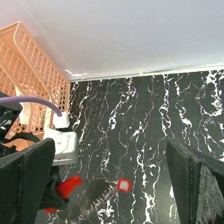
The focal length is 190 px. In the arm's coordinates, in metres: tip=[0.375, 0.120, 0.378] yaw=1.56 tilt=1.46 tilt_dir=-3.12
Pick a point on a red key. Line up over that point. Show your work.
Red key: pixel (123, 184)
Where the gripper would land: (170, 208)
Gap right in the picture ≈ -0.107 m
Gap up in the picture ≈ 0.063 m
Picture right, in the arm's axes = (cos(yaw), sin(yaw)) = (cos(1.56), sin(1.56)) = (0.011, 1.000)
Picture up, in the arm's axes = (-sin(yaw), cos(yaw)) = (-1.000, 0.011)
Move = gap right × picture right + gap up × picture up = -0.107 × (0.011, 1.000) + 0.063 × (-1.000, 0.011) = (-0.064, -0.106) m
Target = tip + move = (0.375, 0.120) + (-0.064, -0.106) = (0.311, 0.014) m
Distance to move = √((-0.064)² + (-0.106)²) = 0.124 m
Lined up before moving (within 0.02 m)? 0.124 ≥ 0.02, so no
